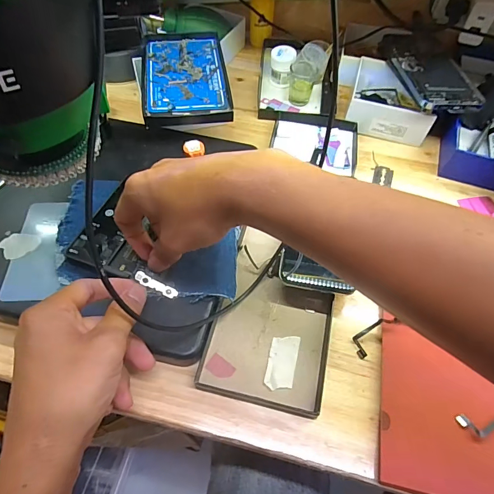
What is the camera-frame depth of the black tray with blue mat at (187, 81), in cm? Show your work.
Edge pixels: (187, 34), (187, 124)
True span parallel to the image plane ≈ 11.1 cm
Span in the image = 124 - 34 = 90 px
Focal length ≈ 360 px
Depth = focal length × true span / span in the image = 360 × 11.1 / 90 = 44.4 cm
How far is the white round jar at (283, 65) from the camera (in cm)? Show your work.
Edge pixels: (287, 45), (276, 85)
True span parallel to the image plane ≈ 5.8 cm
Span in the image = √((287 - 276)² + (85 - 45)²) = 41 px
Depth = focal length × true span / span in the image = 360 × 5.8 / 41 = 50.9 cm
